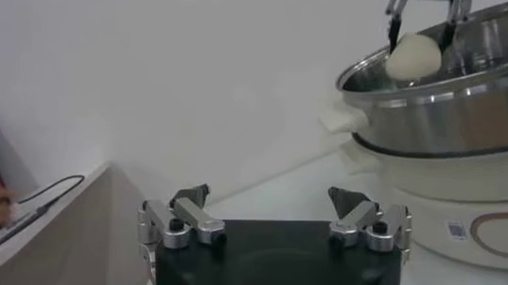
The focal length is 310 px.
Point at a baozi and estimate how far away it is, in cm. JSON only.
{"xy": [413, 55], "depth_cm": 39.7}
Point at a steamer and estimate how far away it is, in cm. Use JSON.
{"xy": [463, 111], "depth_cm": 27.5}
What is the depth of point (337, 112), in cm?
39.5
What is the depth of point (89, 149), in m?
0.722
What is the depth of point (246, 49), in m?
0.676
